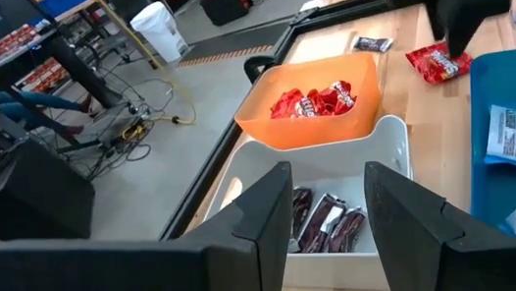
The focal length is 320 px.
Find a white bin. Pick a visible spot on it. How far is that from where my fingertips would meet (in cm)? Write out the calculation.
Where the fingertips would meet: pixel (329, 174), depth ~ 11.0 cm
White bin: pixel (152, 23), depth ~ 367.4 cm
Forward = object depth - fingertip depth = 367.4 - 11.0 = 356.4 cm
Right of the fingertips ~ -172.4 cm
Down from the fingertips ~ -113.2 cm
Straight-line distance = sqrt(forward**2 + right**2 + down**2) = sqrt(356.4**2 + (-172.4)**2 + (-113.2)**2) = 411.8 cm
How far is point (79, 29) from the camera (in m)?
4.034
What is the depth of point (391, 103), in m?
0.438
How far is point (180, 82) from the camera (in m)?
3.433
